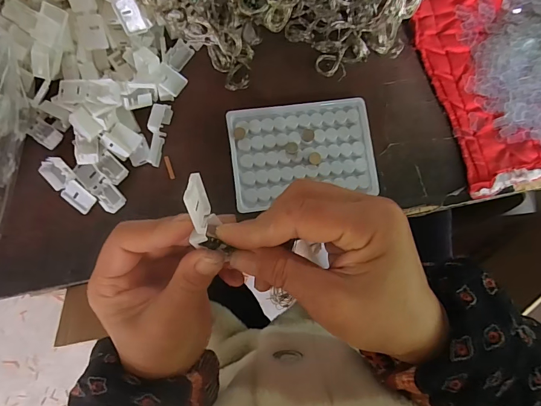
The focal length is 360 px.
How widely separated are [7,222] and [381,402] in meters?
0.33

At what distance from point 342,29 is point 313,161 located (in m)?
0.12

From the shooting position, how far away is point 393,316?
177 mm

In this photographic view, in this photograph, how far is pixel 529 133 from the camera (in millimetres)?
347

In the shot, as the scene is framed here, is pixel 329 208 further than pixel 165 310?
No

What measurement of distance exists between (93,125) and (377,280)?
0.855 feet

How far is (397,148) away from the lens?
0.35 m

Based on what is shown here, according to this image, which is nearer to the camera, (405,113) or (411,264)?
(411,264)

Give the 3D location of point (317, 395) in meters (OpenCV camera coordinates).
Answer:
(0.030, 0.120, 0.224)

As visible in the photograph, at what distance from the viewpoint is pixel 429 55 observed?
1.152ft

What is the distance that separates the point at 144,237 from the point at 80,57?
204mm

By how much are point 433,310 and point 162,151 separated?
0.26 m

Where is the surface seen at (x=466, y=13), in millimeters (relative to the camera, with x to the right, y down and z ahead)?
(196, -189, 357)

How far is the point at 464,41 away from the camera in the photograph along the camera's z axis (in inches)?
13.98

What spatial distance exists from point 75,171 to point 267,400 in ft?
0.82

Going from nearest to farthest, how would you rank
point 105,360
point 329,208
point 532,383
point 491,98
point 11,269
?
1. point 329,208
2. point 532,383
3. point 105,360
4. point 11,269
5. point 491,98

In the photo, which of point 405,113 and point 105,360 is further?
point 405,113

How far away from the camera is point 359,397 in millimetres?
211

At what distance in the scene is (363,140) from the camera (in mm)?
336

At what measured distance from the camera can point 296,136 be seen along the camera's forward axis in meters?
0.33

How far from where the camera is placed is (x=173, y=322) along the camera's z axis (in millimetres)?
207

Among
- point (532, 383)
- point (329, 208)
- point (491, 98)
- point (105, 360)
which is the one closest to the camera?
point (329, 208)

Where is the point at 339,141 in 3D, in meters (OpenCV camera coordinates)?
(0.065, -0.057, 0.334)
